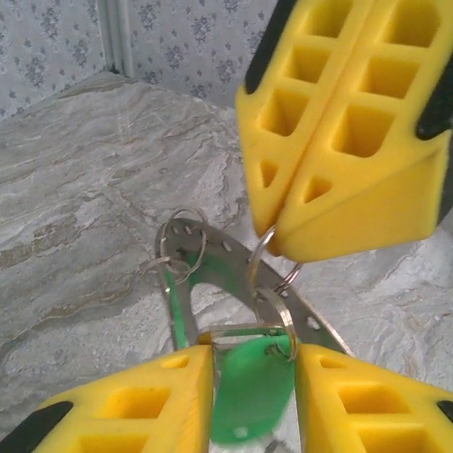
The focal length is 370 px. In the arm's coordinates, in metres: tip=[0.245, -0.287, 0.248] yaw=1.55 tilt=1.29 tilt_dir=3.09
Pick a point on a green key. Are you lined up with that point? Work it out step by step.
Green key: at (248, 400)
Spot straight below the gripper: (250, 381)
Error right in the picture ≈ 0.000 m
Error up in the picture ≈ 0.000 m
Picture right, in the arm's axes = (cos(yaw), sin(yaw)) = (cos(1.55), sin(1.55)) = (0.021, 1.000)
Picture up, in the arm's axes = (-sin(yaw), cos(yaw)) = (-1.000, 0.021)
Move = error right × picture right + error up × picture up = 0.000 × (0.021, 1.000) + 0.000 × (-1.000, 0.021) = (0.000, 0.000) m
Goal = tip + move = (0.245, -0.287) + (0.000, 0.000) = (0.245, -0.287) m
Length of the move = √(0.000² + 0.000²) = 0.000 m
Lined up (within 0.02 m)? 0.000 < 0.02, so yes
